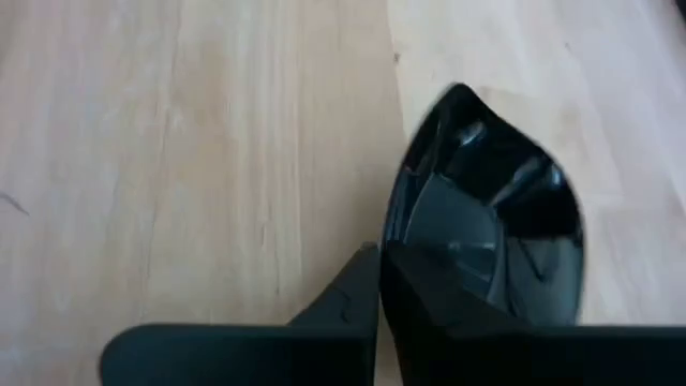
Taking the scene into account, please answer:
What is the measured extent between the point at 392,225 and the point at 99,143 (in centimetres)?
9.6

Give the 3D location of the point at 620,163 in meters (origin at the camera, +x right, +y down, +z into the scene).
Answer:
(0.162, -0.018, 0.201)

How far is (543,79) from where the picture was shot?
0.664 ft

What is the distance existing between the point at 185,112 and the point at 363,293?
92mm

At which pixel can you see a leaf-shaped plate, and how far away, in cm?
(488, 231), 12.9 cm

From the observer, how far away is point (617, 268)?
17.1cm

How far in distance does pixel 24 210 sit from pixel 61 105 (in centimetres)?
3.4

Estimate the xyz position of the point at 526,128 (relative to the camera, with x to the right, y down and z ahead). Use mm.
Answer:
(96, -35, 182)

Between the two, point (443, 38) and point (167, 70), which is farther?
point (443, 38)

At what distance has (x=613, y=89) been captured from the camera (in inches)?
8.92

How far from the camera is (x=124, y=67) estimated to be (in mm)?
118

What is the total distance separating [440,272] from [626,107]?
0.23 meters

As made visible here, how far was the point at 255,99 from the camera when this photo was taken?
131 mm

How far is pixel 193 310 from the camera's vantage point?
0.10 m

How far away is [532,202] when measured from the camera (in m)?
0.14

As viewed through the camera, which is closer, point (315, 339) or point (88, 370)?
point (315, 339)

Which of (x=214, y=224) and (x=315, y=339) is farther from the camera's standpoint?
(x=214, y=224)

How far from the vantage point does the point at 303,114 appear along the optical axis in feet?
0.45
